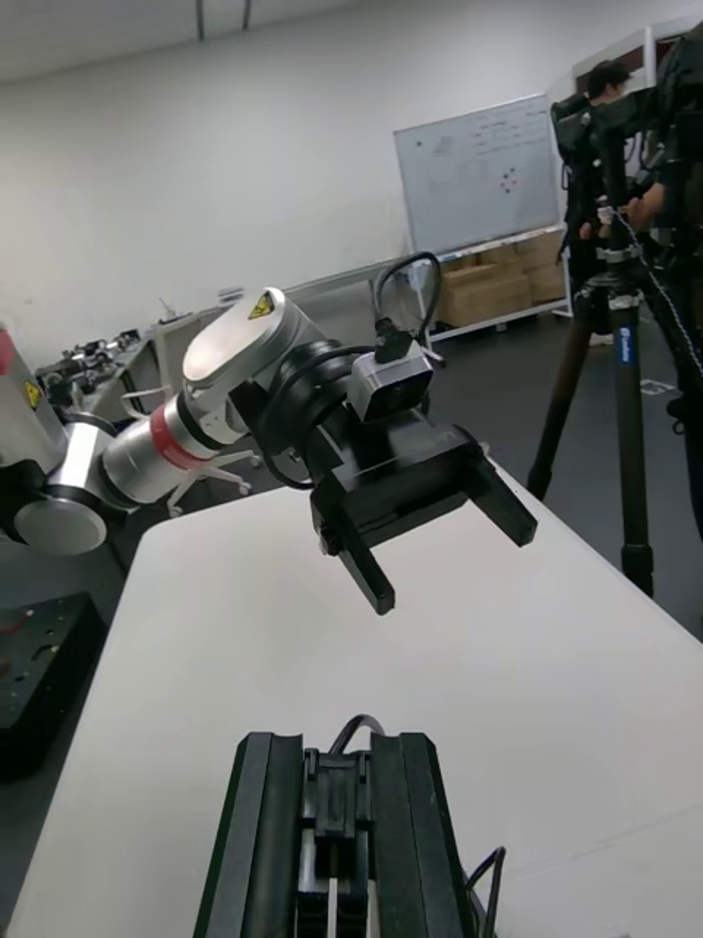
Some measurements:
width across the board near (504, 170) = 1.08 m
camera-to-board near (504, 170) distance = 4.00 m
